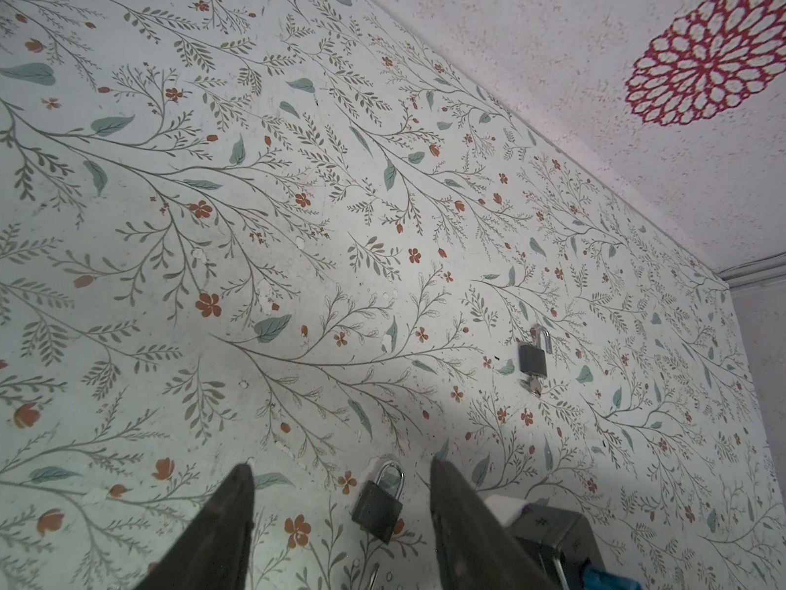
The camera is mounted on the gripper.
What is the distance between the camera and the padlock near (376, 513)?
0.243 metres
How wide is the padlock near (376, 513) where the fingers would close on it?
0.035 metres
